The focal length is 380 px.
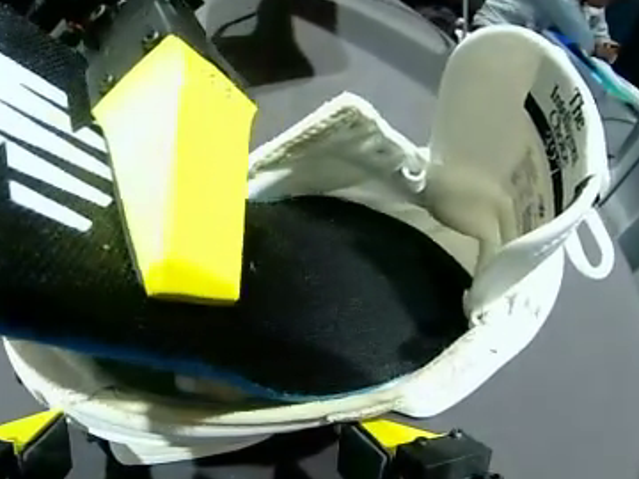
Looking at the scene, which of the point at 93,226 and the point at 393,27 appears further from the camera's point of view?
the point at 393,27

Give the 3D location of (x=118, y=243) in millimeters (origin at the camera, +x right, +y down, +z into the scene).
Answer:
(-28, 0, 48)

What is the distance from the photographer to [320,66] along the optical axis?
34.9cm

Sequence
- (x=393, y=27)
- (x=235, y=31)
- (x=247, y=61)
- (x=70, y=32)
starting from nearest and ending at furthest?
(x=70, y=32) < (x=247, y=61) < (x=235, y=31) < (x=393, y=27)

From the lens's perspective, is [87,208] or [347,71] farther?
[347,71]

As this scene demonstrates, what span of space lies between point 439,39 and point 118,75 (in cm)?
52.9

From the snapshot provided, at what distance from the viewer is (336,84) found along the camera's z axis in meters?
0.33

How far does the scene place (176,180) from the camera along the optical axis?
0.05m

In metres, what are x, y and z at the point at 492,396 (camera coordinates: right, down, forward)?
(0.110, 0.088, 0.197)

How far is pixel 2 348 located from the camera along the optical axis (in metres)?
0.15

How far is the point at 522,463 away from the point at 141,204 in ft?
0.80

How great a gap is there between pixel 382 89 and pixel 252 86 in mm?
124

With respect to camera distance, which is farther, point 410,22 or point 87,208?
point 410,22

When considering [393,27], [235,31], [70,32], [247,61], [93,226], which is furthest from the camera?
[393,27]

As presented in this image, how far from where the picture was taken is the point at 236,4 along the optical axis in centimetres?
42.4

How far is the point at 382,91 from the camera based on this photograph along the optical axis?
343mm

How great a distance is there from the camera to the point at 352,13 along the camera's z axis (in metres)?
0.46

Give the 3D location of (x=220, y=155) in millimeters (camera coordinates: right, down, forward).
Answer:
(-15, -14, 59)

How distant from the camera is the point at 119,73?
0.189ft

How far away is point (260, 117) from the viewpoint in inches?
11.22

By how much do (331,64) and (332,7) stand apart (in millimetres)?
182

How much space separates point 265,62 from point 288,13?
0.15m
